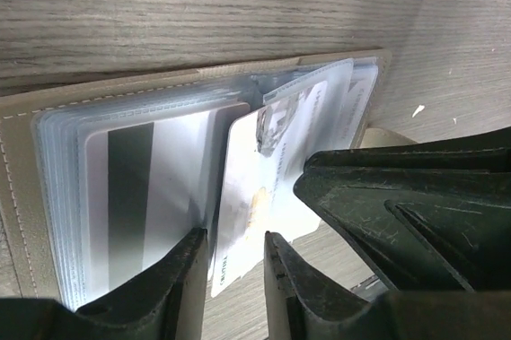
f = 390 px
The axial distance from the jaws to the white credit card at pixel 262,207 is 1 in.
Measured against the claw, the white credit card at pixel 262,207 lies right.
